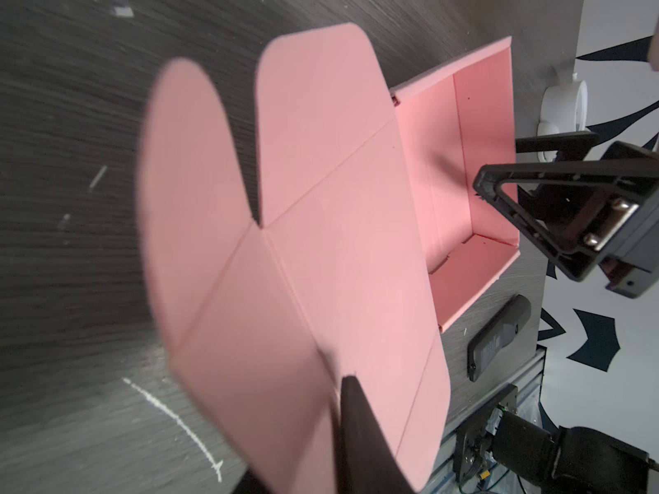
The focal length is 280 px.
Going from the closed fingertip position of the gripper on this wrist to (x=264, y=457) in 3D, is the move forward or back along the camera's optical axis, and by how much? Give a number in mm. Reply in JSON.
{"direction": "back", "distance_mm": 36}

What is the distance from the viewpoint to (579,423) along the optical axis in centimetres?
59.3

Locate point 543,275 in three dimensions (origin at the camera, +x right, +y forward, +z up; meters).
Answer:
(0.412, 0.552, -0.051)

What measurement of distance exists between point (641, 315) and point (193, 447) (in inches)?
28.98

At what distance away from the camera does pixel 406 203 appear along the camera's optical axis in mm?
143

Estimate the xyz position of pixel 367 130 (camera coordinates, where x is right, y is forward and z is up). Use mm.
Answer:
(16, 114, 46)

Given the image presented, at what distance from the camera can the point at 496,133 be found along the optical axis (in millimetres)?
220

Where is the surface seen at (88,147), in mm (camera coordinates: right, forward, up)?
(-87, 95, 34)

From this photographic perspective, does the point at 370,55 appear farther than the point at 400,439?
No

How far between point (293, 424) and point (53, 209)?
0.10m

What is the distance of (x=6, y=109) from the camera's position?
0.266ft

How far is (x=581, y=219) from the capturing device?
0.557ft

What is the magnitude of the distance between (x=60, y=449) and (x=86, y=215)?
3.23 inches

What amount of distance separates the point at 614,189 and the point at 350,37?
159 mm

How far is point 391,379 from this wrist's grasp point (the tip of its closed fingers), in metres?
0.05

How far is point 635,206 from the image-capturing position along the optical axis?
0.15 m

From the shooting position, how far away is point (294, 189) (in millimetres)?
87

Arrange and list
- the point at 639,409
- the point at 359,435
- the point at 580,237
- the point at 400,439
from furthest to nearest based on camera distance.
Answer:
the point at 639,409, the point at 580,237, the point at 400,439, the point at 359,435

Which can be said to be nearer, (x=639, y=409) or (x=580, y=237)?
(x=580, y=237)

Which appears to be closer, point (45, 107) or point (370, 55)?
point (45, 107)

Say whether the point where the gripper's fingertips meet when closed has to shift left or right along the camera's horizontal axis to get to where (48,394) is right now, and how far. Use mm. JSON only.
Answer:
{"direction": "left", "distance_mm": 97}

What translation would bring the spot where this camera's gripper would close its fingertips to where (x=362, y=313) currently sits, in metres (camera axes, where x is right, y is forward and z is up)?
(0.018, 0.021, 0.022)

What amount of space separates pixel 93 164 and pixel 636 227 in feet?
0.85

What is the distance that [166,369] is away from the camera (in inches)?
4.84

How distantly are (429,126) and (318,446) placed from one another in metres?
0.21

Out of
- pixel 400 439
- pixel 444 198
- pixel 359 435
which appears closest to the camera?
pixel 359 435

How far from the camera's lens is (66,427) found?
0.10m
